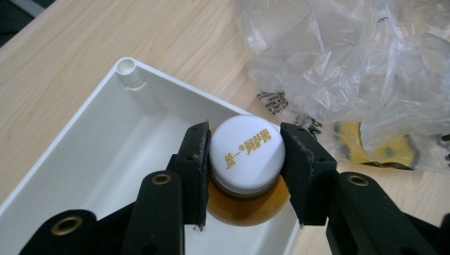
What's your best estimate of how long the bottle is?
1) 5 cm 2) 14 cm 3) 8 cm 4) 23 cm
1)
